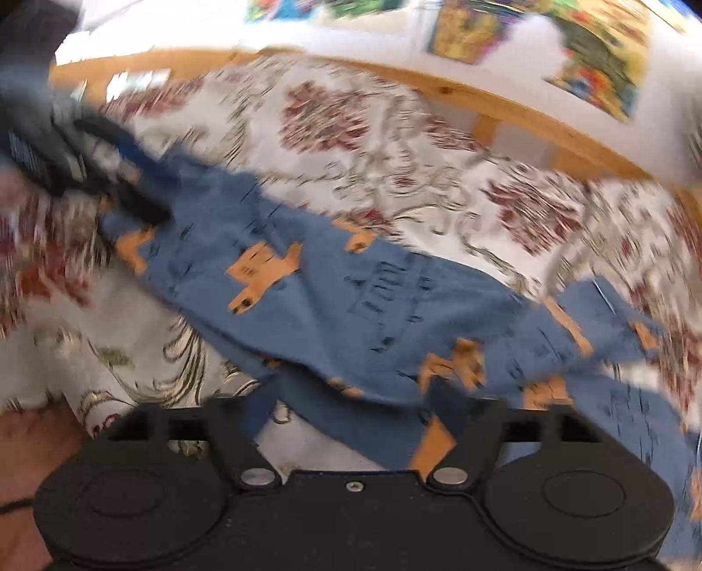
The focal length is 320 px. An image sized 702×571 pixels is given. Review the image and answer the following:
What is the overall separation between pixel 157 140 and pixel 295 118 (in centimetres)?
22.2

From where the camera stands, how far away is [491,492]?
1.94 inches

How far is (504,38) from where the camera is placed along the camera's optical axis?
51.2cm

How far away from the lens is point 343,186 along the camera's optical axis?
0.408 meters

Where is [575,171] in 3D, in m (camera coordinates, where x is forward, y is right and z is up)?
(0.563, 0.485, 0.290)

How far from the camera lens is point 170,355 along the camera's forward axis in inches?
6.76

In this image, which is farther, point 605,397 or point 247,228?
point 247,228

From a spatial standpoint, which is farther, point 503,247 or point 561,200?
point 561,200

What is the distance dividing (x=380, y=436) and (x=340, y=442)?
0.021 meters

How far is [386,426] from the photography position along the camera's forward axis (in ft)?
0.532

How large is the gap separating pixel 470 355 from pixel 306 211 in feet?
0.628

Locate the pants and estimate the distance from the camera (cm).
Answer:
[333,299], 23.0 cm

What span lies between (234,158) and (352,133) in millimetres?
201

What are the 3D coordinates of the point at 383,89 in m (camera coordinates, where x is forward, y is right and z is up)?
(0.526, 0.053, 0.402)

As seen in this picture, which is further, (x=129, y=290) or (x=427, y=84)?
(x=427, y=84)

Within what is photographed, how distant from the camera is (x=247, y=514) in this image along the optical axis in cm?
4.6

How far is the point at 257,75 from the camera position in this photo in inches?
18.07

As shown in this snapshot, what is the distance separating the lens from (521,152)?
1.986 feet
